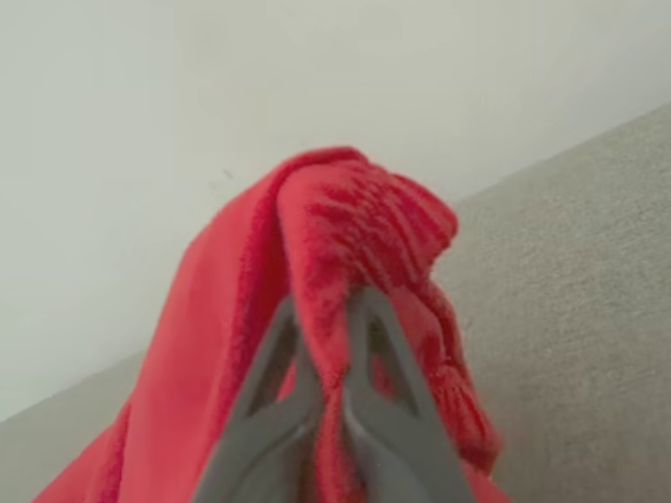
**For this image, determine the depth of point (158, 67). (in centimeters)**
It's 51.4 cm away.

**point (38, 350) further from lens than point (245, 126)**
yes

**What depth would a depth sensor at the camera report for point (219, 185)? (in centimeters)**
Looks like 55.7 cm.

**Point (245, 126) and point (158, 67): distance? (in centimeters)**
That's roughly 7.2 cm.

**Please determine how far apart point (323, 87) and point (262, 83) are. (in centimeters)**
About 4.3 cm apart.

